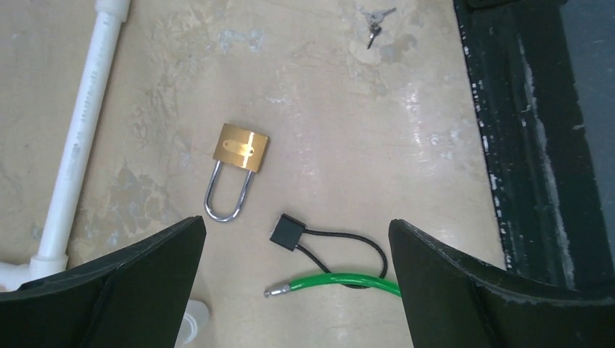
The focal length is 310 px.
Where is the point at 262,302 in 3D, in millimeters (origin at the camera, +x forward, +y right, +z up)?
(369, -60, -150)

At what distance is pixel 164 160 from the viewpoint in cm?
38.5

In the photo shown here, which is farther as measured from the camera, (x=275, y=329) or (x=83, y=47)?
(x=83, y=47)

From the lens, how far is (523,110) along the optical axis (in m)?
0.36

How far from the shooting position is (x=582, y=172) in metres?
0.35

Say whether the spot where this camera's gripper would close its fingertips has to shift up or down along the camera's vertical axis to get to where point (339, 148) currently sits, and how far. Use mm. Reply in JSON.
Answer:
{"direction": "up", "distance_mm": 58}

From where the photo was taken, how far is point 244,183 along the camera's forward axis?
37.2 cm

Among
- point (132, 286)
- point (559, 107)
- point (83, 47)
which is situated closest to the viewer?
point (132, 286)

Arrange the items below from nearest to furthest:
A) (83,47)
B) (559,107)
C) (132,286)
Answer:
(132,286) → (559,107) → (83,47)

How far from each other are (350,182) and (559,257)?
25.0 cm

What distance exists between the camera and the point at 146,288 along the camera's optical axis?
96mm

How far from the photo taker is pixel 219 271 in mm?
374

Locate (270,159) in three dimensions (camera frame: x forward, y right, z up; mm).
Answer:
(378, -51, 21)

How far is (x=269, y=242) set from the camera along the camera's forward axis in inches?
14.66

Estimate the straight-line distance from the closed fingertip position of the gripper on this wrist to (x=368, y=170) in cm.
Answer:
23.6

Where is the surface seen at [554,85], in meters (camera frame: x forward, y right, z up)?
(0.356, 0.280, 0.105)

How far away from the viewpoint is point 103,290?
7.6 cm

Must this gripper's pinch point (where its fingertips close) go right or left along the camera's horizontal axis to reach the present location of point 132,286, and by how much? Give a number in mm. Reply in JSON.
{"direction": "left", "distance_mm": 44}

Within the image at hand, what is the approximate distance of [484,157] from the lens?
0.36 meters

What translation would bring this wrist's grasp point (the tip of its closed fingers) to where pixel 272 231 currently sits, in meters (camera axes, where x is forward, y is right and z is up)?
(0.210, -0.038, -0.039)

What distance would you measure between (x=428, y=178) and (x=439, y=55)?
0.491 ft

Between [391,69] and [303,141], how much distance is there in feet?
0.45

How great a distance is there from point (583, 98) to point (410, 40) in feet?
0.69

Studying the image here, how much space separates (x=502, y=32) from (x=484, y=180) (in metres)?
0.17

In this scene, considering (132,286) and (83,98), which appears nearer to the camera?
(132,286)

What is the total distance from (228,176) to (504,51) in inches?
14.16
